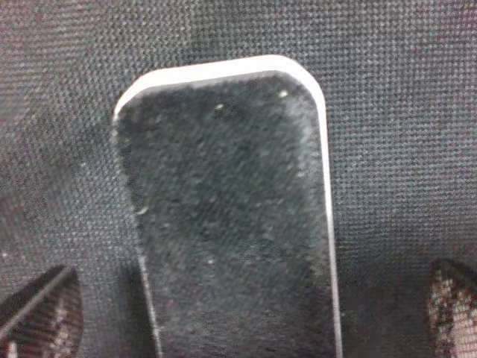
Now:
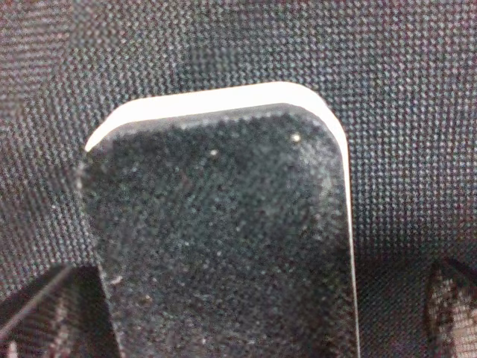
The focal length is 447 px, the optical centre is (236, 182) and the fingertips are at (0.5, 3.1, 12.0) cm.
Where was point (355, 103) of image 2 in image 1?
[332, 75]
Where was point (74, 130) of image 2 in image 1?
[103, 98]
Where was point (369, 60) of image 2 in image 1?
[343, 38]
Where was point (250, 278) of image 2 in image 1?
[248, 210]
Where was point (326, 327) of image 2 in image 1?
[306, 248]
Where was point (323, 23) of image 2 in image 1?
[305, 8]
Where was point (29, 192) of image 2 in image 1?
[63, 152]
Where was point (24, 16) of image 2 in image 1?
[62, 3]
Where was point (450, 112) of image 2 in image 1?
[410, 82]
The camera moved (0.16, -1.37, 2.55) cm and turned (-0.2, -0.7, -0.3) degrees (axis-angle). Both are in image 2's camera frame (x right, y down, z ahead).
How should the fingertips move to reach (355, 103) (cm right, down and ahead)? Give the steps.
Same point in image 1: (332, 75)
Lens distortion: small
Corrected for the turn = (332, 75) rotated by (0.2, 0.7, 0.3) degrees = (338, 74)
Disparity in y = 74 - 103 = -29 px
Pixels from centre = 74 - 182 = -108 px
Depth = (focal length × move down - pixels from centre × move ahead) / disparity = (447 × (-1.37) - (-108) × 2.55) / (-29) = (-612.39 - (-275.4)) / (-29) = -336.99 / (-29) = 11.6 cm
Right of the camera = (x - centre x) × depth / focal length = (355 - 236) × 11.6 / 447 = 3.1 cm
Down from the camera = (y - centre y) × depth / focal length = (103 - 182) × 11.6 / 447 = -2.1 cm
From the fingertips = (right, down, depth) - fingertips = (3.1, -2.1, 11.6) - (0.5, 3.1, 12.0) = (2.6, -5.2, -0.4) cm
Would the fingertips close on that exact spot? no
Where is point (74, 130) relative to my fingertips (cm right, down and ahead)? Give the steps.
Same point in image 1: (103, 98)
Lens distortion: small
Corrected for the turn = (103, 98) rotated by (0.2, 0.7, 0.3) degrees = (109, 96)
Disparity in x = 109 - 74 = 35 px
Pixels from centre = 109 - 236 = -127 px
Depth = (focal length × move right - pixels from centre × move ahead) / disparity = (447 × 0.16 - (-127) × 2.55) / 35 = (71.52 - (-323.85)) / 35 = 395.37 / 35 = 11.3 cm
Right of the camera = (x - centre x) × depth / focal length = (74 - 236) × 11.3 / 447 = -4.1 cm
Down from the camera = (y - centre y) × depth / focal length = (130 - 182) × 11.3 / 447 = -1.3 cm
From the fingertips = (right, down, depth) - fingertips = (-4.1, -1.3, 11.3) - (0.5, 3.1, 12.0) = (-4.6, -4.4, -0.7) cm
Would the fingertips close on that exact spot? no
